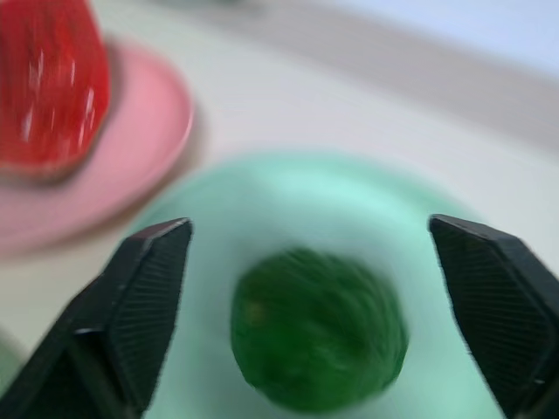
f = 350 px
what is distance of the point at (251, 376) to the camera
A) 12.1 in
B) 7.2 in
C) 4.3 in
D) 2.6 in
C
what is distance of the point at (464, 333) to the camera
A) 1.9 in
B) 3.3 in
B
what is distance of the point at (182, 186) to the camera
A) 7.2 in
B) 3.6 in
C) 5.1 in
A
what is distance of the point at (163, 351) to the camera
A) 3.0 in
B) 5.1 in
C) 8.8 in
A
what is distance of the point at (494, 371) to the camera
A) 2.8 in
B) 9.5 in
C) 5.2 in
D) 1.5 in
A
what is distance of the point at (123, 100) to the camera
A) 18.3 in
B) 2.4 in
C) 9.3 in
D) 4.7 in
C
